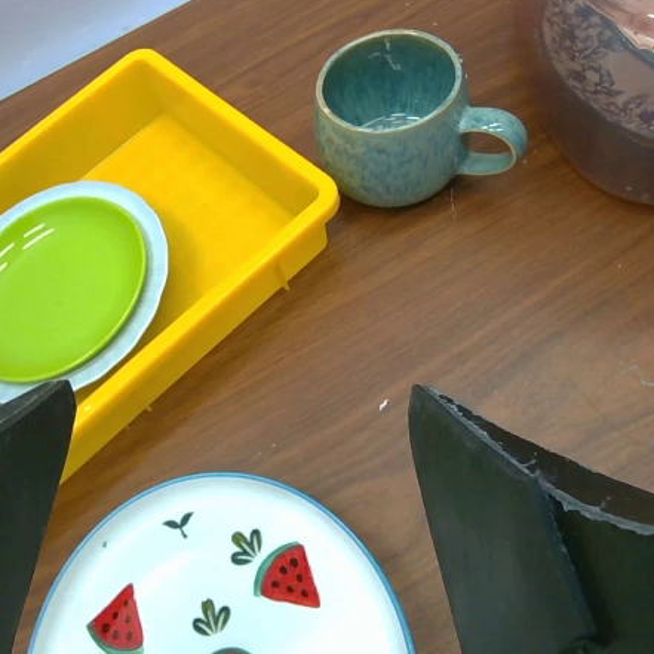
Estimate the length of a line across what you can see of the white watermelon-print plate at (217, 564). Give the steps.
Actual size ≈ 17.5 cm
Opposite edges: (67, 563), (375, 563)
Size in pixels = 375 - 67 = 308 px
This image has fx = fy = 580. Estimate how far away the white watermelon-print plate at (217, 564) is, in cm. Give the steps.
Distance = focal length * actual size / size in pixels = 580 * 17.5 / 308 = 33.0 cm
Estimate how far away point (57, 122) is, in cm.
46.4
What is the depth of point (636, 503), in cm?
7.5
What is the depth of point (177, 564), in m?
0.325
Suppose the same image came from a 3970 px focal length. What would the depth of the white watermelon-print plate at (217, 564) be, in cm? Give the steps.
Distance = focal length * actual size / size in pixels = 3970 * 17.5 / 308 = 225.6 cm
